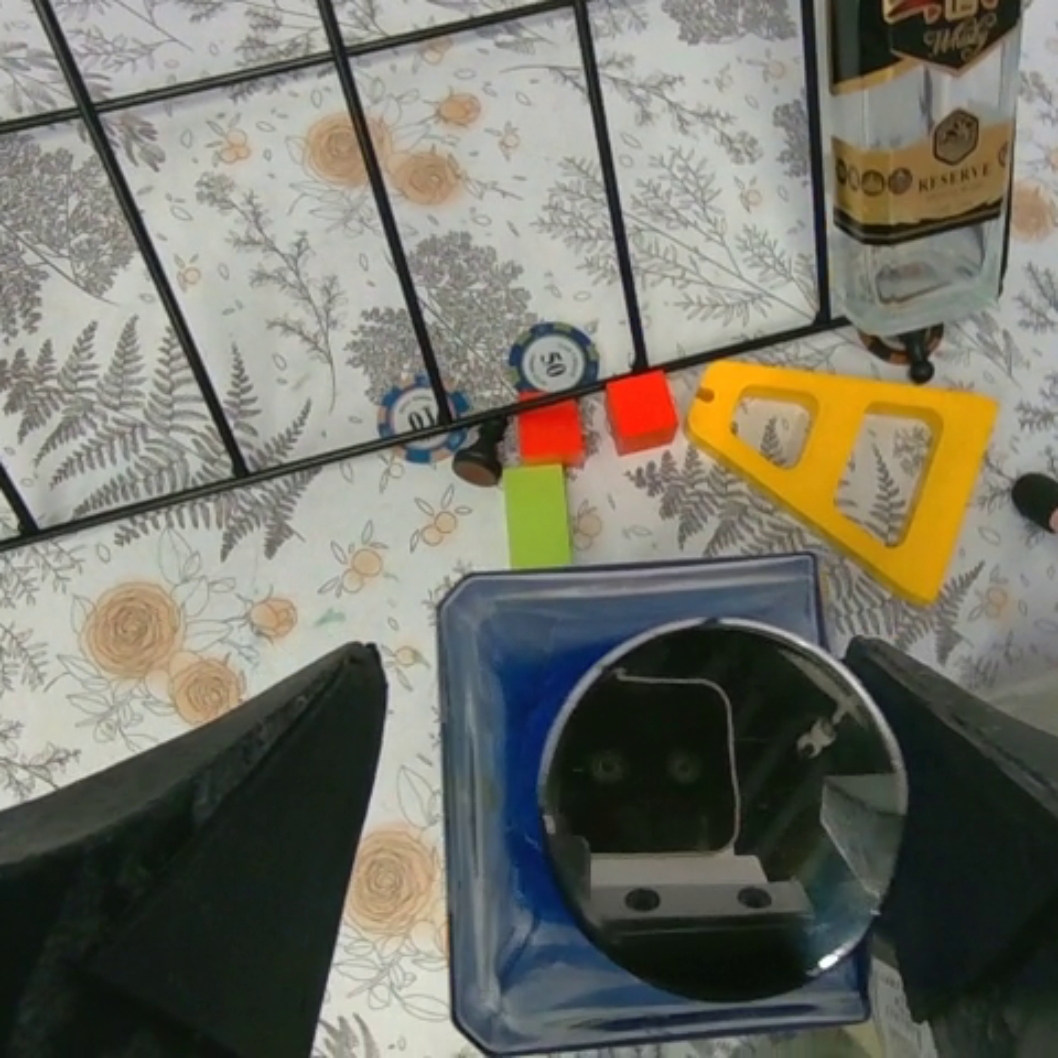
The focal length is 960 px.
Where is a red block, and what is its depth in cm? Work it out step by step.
Position in the image: (644, 419)
Endpoints: (632, 378), (650, 446)
Size in pixels = sqrt((650 - 632)**2 + (446 - 378)**2) = 70 px
Real size ~ 2.9 cm
Distance = focal length * real size / size in pixels = 960 * 2.9 / 70 = 39.8 cm
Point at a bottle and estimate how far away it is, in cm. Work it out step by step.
Position in the image: (915, 60)
Endpoints: (825, 173), (1010, 173)
Size in pixels = 1010 - 825 = 185 px
Real size ~ 7.0 cm
Distance = focal length * real size / size in pixels = 960 * 7.0 / 185 = 36.3 cm
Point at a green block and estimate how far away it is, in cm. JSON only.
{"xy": [534, 483], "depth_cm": 39.8}
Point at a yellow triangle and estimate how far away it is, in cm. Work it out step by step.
Position in the image: (838, 397)
Endpoints: (690, 410), (967, 505)
Size in pixels = sqrt((967 - 690)**2 + (505 - 410)**2) = 293 px
Real size ~ 12.4 cm
Distance = focal length * real size / size in pixels = 960 * 12.4 / 293 = 40.6 cm
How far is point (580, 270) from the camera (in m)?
0.436
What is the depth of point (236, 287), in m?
0.426
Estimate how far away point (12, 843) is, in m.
0.070
